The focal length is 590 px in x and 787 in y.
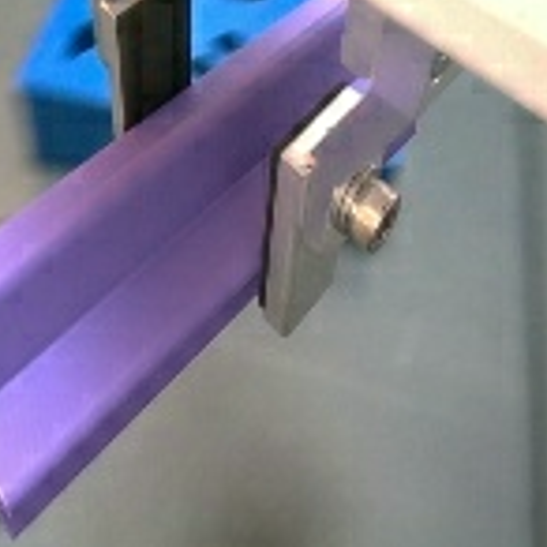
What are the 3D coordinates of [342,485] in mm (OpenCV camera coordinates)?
(34, 79, 292)

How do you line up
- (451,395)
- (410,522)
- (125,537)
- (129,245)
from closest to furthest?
(129,245), (125,537), (410,522), (451,395)

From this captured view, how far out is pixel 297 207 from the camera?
110 millimetres

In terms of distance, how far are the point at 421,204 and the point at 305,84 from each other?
0.819 feet

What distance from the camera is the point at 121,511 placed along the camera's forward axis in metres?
0.271

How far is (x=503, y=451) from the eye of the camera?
311mm

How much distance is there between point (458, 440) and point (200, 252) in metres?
0.222

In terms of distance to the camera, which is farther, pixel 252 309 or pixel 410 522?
pixel 252 309

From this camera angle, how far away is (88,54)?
0.360 metres

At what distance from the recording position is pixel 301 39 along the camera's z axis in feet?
0.513

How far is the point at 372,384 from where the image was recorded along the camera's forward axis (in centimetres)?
32.3

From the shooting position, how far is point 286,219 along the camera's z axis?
0.113 metres

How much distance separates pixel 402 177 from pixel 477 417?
13.6cm

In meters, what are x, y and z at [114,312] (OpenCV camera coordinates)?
(-0.033, 0.006, 0.119)

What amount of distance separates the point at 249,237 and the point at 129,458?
18.0cm

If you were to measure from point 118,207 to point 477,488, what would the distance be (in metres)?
0.241

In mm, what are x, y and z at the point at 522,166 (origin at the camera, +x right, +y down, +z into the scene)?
(164, -52, 419)

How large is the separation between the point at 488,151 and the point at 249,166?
0.317m

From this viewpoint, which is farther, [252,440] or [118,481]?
[252,440]

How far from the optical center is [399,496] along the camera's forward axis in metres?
0.292

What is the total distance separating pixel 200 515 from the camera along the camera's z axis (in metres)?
0.275

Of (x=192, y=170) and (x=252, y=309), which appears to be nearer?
(x=192, y=170)

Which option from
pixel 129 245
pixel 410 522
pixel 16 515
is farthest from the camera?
pixel 410 522
